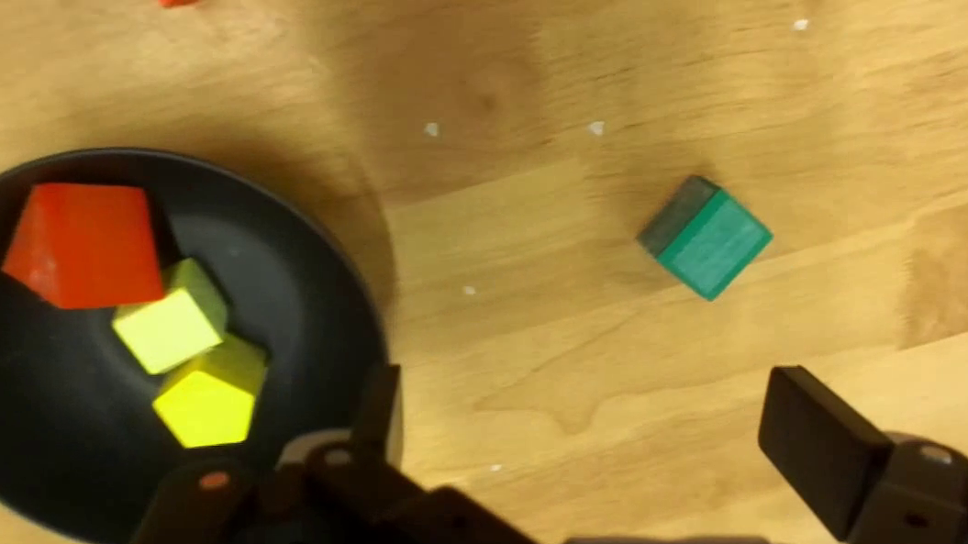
**Question:** If the green cube seen at column 705, row 237 shifted slightly right in the frame, would the horizontal distance between the green cube seen at column 705, row 237 and the red block seen at column 81, row 255 shrink?
**Answer:** no

**Question:** With the camera turned upside down around its lens axis, which side of the red block seen at column 81, row 255 would the green cube seen at column 705, row 237 be on, left or right?
**Answer:** left

**Question:** To blur out the part of the black bowl seen at column 31, row 386 for privacy, which half of the image can stay sharp, left or right?
**Answer:** right

**Question:** Would the black bowl seen at column 31, row 386 be right of centre in a horizontally flipped copy of this image?
**Answer:** yes

